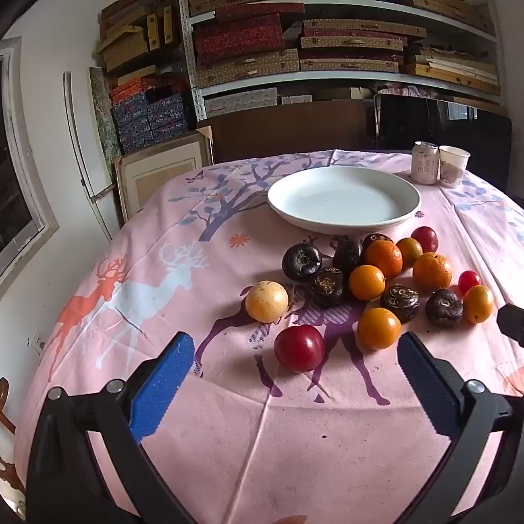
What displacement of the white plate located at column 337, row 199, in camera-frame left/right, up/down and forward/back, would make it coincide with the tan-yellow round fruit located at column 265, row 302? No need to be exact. 0.10 m left, 0.15 m down, 0.20 m back
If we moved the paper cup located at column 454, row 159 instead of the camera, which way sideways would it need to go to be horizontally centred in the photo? left
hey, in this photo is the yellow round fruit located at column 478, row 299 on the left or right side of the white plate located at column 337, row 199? right
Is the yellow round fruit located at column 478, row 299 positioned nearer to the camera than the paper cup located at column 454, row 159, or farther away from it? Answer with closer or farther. closer
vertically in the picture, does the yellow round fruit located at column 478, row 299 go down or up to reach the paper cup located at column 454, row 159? up
